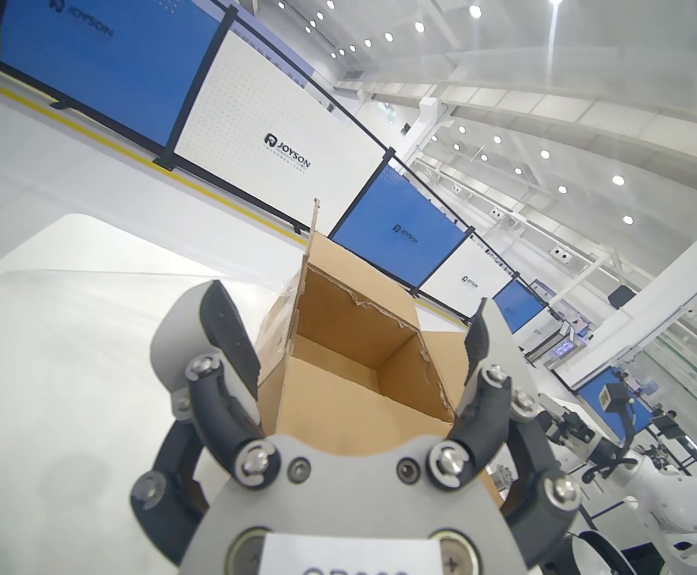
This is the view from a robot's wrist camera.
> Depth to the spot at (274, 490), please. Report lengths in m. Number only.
0.07
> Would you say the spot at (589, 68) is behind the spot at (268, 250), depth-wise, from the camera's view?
Yes
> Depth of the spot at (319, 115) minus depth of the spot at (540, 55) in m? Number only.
-4.48
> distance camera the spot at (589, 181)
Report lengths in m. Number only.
7.39
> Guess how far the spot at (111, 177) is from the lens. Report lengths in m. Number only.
1.47
